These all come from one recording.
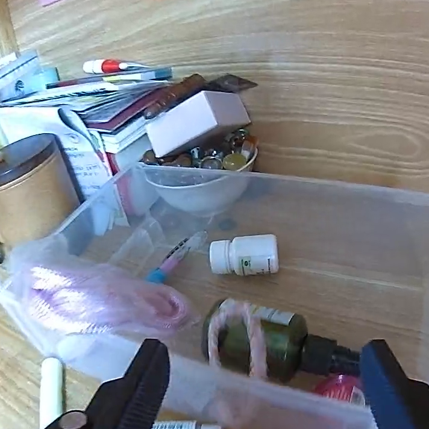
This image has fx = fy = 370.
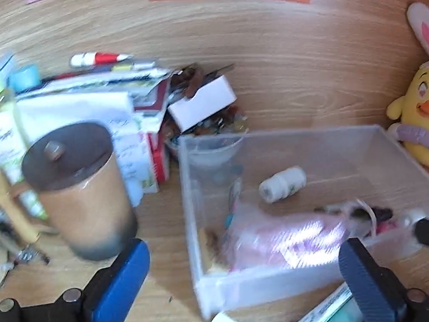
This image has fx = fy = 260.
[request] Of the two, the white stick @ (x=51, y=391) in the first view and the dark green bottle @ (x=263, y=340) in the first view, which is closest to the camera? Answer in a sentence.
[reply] Comparing how far the white stick @ (x=51, y=391) in the first view and the dark green bottle @ (x=263, y=340) in the first view are from the camera, the nearer is the dark green bottle.
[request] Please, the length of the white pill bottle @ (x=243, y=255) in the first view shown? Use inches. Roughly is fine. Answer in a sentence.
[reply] The physical length of the white pill bottle @ (x=243, y=255) in the first view shown comes to roughly 2 inches.
